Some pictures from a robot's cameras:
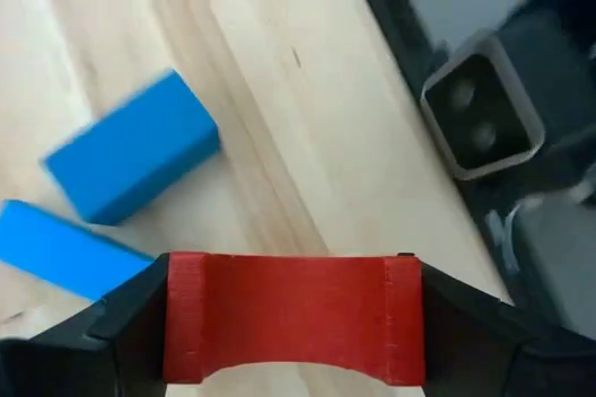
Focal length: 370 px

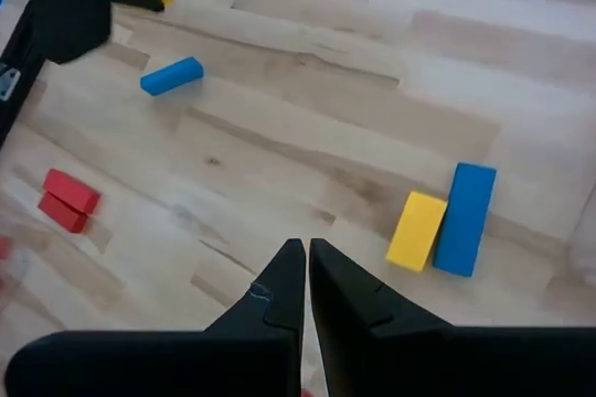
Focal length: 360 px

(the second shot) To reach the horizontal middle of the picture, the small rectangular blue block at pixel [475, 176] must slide left.
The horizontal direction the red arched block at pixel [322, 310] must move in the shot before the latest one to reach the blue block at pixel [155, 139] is left.
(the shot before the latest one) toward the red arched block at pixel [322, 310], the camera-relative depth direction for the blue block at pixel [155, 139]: closer
